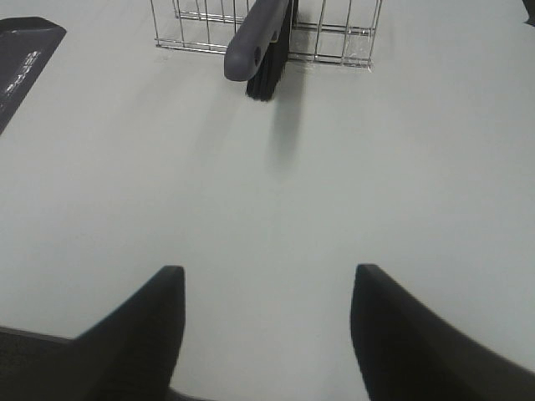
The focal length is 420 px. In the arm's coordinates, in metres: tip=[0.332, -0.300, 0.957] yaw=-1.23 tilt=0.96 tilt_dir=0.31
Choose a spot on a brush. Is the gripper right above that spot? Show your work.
Brush: pixel (255, 41)
Spot straight below the gripper: below the picture
Offset right in the picture ≈ 0.000 m
Offset up in the picture ≈ 0.265 m
Picture right, in the arm's axes = (cos(yaw), sin(yaw)) = (cos(-1.23), sin(-1.23)) = (0.334, -0.942)
Picture up, in the arm's axes = (-sin(yaw), cos(yaw)) = (0.942, 0.334)
Move = offset right × picture right + offset up × picture up = 0.000 × (0.334, -0.942) + 0.265 × (0.942, 0.334) = (0.250, 0.089) m
Target = tip + move = (0.332, -0.300) + (0.250, 0.089) = (0.582, -0.211) m
Distance to move = √(0.250² + 0.089²) = 0.265 m
Lined up (within 0.02 m)? 0.265 ≥ 0.02, so no
